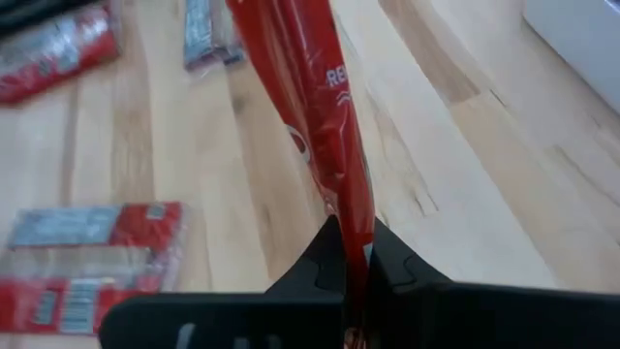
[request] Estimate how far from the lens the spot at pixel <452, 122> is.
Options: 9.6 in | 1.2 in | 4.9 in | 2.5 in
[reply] 9.6 in
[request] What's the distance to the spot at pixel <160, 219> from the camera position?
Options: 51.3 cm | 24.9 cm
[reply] 24.9 cm
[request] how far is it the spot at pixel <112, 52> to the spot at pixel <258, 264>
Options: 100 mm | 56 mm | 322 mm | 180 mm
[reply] 322 mm
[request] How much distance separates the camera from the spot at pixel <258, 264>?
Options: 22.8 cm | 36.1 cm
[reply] 22.8 cm
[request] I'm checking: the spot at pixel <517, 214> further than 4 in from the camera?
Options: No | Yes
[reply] Yes
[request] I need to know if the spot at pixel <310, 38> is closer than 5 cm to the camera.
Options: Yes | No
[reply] No
